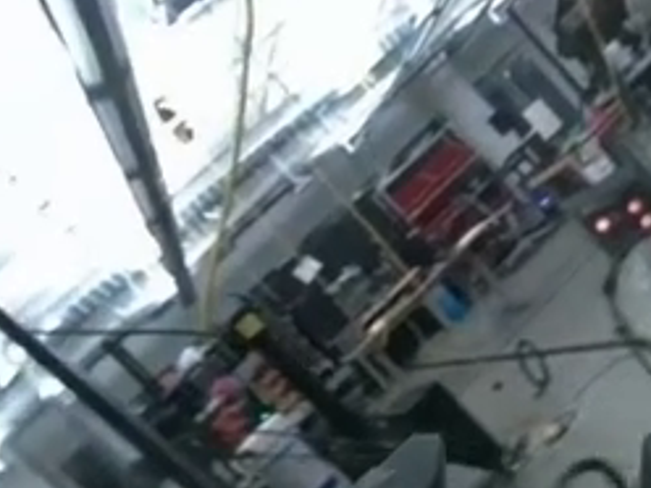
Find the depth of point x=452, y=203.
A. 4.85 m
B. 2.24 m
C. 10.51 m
A. 4.85 m
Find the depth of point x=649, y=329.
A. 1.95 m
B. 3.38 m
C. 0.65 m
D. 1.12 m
B. 3.38 m
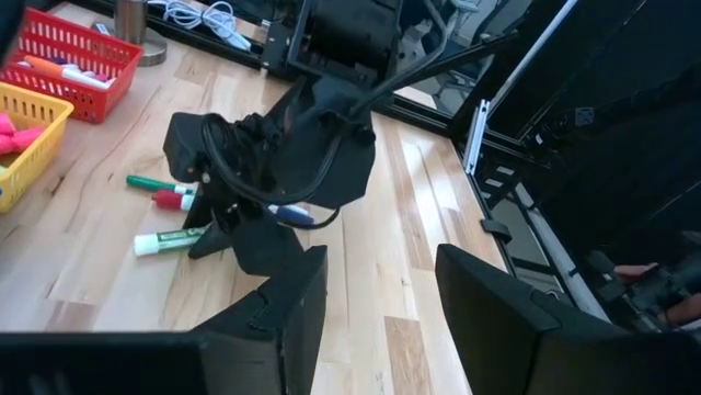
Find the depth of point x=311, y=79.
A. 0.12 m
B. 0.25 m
B. 0.25 m
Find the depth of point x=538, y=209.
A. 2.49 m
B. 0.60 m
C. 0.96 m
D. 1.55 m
A. 2.49 m
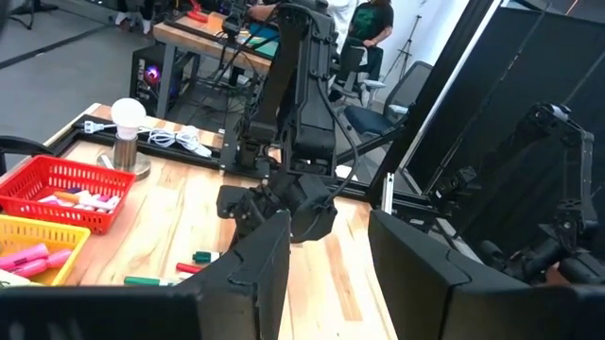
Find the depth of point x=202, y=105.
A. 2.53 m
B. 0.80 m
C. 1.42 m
A. 2.53 m
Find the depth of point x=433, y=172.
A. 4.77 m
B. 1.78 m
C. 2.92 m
C. 2.92 m
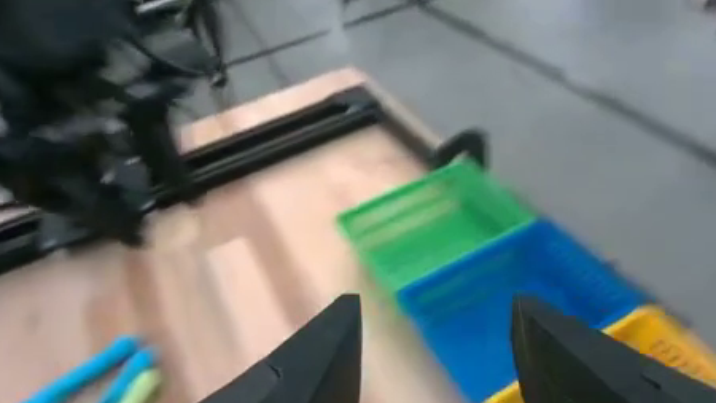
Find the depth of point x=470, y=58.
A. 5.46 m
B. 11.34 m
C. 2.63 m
C. 2.63 m
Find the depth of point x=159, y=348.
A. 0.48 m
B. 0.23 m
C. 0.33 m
A. 0.48 m
